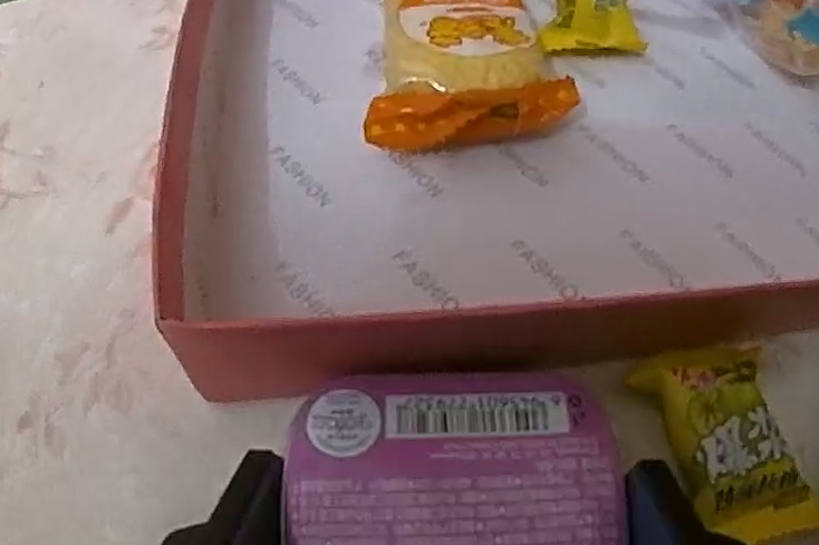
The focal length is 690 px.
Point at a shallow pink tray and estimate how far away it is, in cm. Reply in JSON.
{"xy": [241, 213], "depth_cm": 15.6}
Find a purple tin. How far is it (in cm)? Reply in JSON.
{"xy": [439, 505], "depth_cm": 10.7}
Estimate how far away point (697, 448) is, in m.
0.118
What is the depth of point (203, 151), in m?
0.151
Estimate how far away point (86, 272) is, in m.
0.147
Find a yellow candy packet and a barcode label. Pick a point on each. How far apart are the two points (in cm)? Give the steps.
Yellow candy packet: at (736, 465), depth ≈ 11.5 cm
Barcode label: at (421, 415), depth ≈ 11.4 cm
Gap across the image ≈ 5.9 cm
Depth gap = 11.5 - 11.4 = 0.1 cm
Distance = √(gap across the image² + depth gap²) = √(5.9² + 0.1²) = 5.9 cm
